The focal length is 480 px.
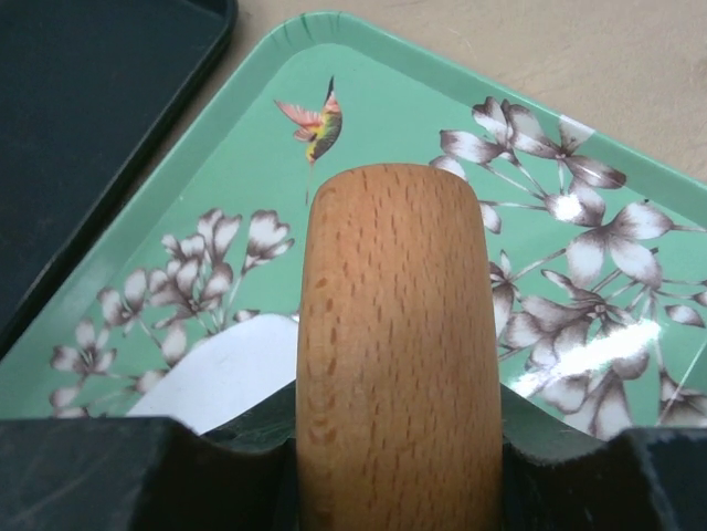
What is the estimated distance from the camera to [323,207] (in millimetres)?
97

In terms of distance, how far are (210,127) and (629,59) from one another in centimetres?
24.9

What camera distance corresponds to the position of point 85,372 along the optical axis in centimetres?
29.0

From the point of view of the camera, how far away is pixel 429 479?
71 millimetres

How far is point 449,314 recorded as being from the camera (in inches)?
3.20

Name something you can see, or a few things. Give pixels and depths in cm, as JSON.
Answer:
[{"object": "wooden rolling pin", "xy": [398, 333], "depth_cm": 7.9}]

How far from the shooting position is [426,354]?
0.08 metres

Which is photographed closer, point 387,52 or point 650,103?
point 650,103

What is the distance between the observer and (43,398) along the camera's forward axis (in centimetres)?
29.3

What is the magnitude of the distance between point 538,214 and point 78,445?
0.786 ft

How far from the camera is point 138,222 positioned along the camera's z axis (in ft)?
0.99

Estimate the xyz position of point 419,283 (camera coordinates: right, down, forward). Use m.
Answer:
(0.012, 0.003, 0.083)

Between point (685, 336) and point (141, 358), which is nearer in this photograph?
point (685, 336)

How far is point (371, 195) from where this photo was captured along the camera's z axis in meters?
0.09

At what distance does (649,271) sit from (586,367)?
5.7 cm

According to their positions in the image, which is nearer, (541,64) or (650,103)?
(650,103)

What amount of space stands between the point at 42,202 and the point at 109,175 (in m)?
0.05

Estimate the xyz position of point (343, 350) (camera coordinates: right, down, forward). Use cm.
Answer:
(-0.2, 1.4, 7.9)
